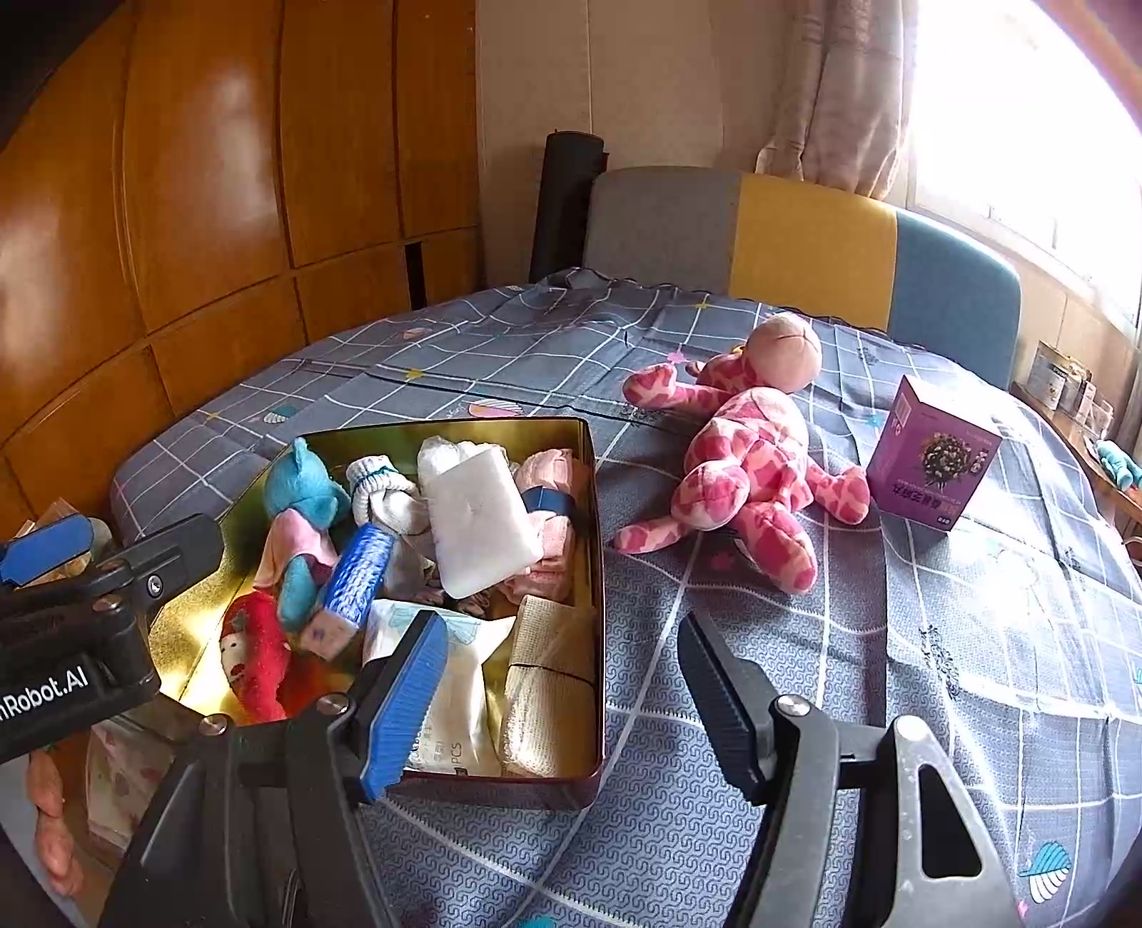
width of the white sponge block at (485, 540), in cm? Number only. 5.8
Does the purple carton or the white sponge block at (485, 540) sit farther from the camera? purple carton
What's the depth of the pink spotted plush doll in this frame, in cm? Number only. 28.8
